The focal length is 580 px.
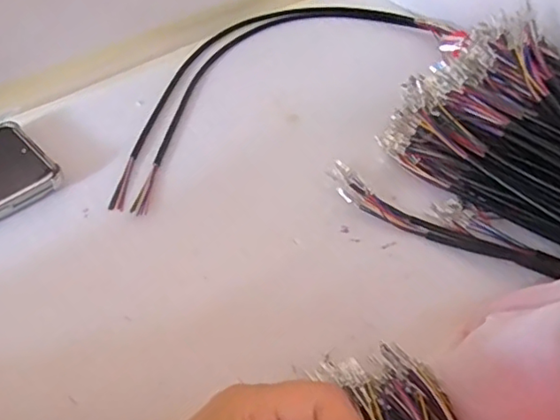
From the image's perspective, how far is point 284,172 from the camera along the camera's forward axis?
1.460ft

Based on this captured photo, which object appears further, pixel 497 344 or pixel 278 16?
pixel 278 16

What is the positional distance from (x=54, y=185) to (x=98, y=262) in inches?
2.80

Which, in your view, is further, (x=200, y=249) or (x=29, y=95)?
(x=29, y=95)

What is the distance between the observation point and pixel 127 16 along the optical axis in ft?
1.547

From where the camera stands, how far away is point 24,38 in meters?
0.422

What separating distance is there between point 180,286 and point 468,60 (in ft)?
0.936

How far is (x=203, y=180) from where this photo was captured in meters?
0.431

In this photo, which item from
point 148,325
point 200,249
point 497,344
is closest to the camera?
point 497,344

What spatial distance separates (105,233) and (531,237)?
11.90 inches

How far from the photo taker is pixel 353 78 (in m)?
0.521

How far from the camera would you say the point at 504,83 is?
1.538 feet

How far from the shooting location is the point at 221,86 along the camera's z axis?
0.501m

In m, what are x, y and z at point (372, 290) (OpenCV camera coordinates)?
(0.062, 0.054, 0.394)

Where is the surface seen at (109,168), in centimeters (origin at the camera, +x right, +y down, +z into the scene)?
(-12.6, -3.1, 42.7)

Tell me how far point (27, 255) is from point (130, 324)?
3.30 inches

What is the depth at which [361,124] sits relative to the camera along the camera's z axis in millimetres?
485

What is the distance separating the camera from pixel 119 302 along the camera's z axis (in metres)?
0.363

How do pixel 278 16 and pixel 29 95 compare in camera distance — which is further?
pixel 278 16

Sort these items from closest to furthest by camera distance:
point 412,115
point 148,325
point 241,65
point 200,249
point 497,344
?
1. point 497,344
2. point 148,325
3. point 200,249
4. point 412,115
5. point 241,65

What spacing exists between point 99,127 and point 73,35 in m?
0.076

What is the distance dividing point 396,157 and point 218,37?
0.685 ft

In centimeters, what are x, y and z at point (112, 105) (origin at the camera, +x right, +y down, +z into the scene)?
(-13.6, -8.5, 46.9)
